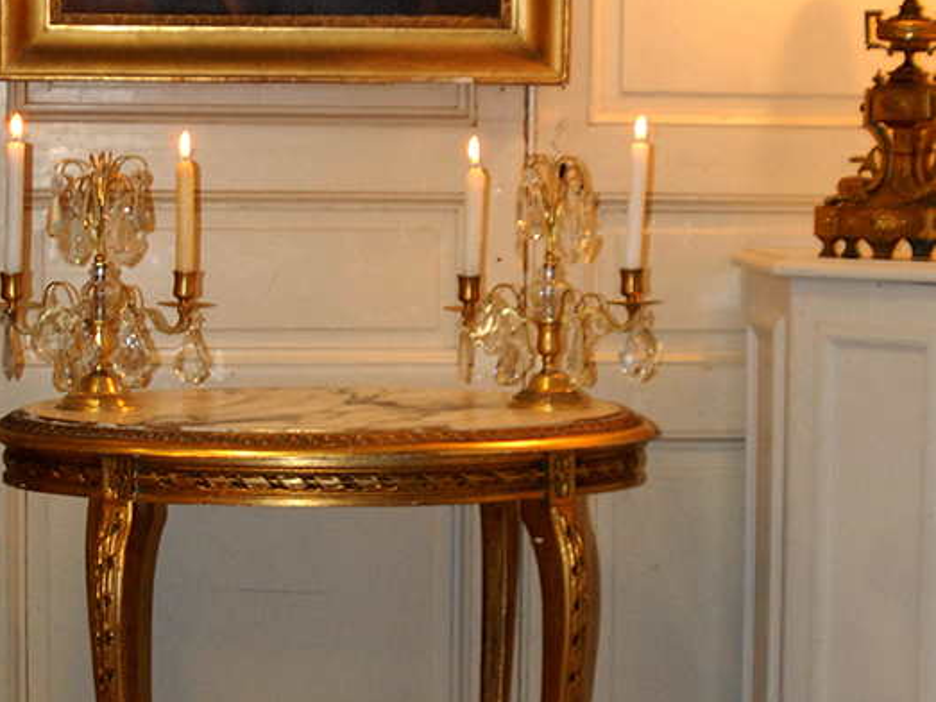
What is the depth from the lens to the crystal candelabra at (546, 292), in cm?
246.9
